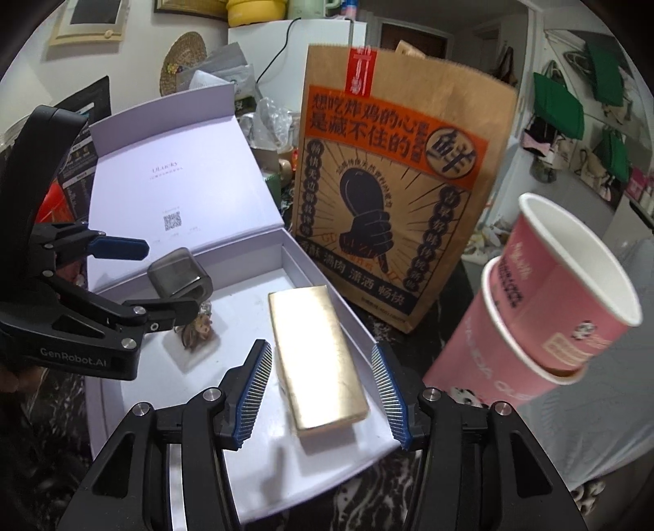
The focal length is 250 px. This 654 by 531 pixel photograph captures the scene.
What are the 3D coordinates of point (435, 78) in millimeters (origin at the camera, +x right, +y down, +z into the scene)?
(67, -119, 103)

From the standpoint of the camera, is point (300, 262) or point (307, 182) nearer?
point (307, 182)

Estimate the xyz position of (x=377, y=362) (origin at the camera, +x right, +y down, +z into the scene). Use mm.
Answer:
(24, 36, 103)

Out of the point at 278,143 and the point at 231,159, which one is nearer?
the point at 231,159

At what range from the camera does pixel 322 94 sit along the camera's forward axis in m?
0.154

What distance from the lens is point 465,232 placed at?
15.4 centimetres

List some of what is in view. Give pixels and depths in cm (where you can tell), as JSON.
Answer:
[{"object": "smoky transparent case", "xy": [180, 273]}, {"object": "tall brown paper bag", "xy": [400, 196], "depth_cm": 17.1}, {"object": "open white gift box", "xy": [135, 392], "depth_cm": 16.8}, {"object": "gold rectangular box", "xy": [316, 355], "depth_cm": 15.1}]

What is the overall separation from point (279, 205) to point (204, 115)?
0.189 meters

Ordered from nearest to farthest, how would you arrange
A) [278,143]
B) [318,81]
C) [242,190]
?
1. [318,81]
2. [242,190]
3. [278,143]

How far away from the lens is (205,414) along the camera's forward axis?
0.063 m

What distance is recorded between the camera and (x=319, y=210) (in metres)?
0.225

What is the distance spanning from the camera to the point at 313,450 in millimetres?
158

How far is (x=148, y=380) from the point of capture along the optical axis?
7.08 inches

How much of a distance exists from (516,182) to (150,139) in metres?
2.036

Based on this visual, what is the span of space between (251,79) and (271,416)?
573 millimetres

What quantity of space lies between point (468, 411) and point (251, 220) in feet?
0.792

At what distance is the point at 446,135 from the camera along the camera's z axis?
123 mm

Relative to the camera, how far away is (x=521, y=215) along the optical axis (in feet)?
0.269
